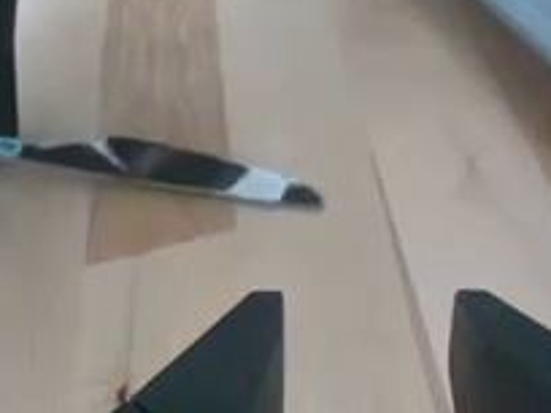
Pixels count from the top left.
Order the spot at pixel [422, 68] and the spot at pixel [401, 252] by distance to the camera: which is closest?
the spot at pixel [401, 252]
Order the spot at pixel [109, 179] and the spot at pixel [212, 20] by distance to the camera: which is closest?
the spot at pixel [109, 179]
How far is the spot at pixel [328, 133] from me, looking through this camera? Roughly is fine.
11 inches
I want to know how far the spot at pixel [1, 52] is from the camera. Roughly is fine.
12 inches
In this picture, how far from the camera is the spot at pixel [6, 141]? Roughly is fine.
12 inches
